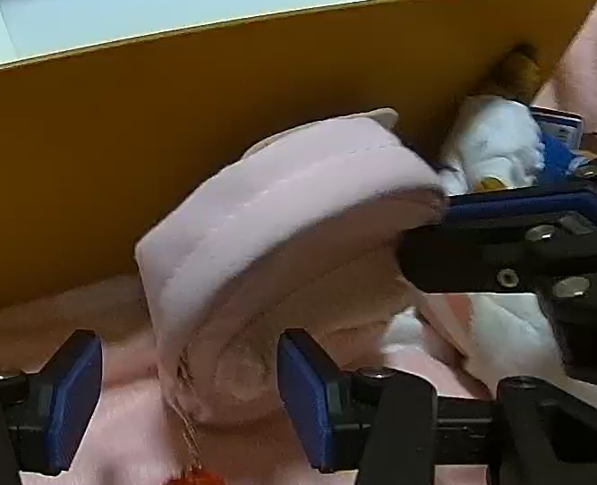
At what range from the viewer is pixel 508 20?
24.6 centimetres

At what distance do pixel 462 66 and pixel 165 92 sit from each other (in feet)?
0.423

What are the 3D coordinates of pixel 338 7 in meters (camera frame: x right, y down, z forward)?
(0.013, -0.069, 0.190)

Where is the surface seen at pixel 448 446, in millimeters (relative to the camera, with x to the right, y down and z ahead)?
(24, 31, 98)

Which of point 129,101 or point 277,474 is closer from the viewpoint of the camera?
point 129,101

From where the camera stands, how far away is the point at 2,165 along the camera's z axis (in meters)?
0.170

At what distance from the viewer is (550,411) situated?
0.304 feet

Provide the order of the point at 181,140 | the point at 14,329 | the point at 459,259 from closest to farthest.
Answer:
the point at 459,259, the point at 181,140, the point at 14,329

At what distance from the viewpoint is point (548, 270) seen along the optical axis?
13.3 cm

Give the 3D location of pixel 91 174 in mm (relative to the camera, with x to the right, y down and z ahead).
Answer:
(-62, -20, 193)

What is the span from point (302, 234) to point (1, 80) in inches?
3.19

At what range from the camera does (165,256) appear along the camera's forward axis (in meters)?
0.144

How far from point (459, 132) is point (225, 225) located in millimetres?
156

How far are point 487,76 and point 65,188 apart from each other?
0.588 feet

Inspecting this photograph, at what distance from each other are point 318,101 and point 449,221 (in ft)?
0.258

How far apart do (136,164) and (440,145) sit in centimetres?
15.4

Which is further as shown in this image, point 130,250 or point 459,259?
point 130,250

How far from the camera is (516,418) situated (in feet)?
0.294

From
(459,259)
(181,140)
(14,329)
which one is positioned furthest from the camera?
(14,329)

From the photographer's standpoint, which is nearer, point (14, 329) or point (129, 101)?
point (129, 101)

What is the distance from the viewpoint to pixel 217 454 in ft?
0.701

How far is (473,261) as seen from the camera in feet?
0.513

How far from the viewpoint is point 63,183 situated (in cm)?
19.0
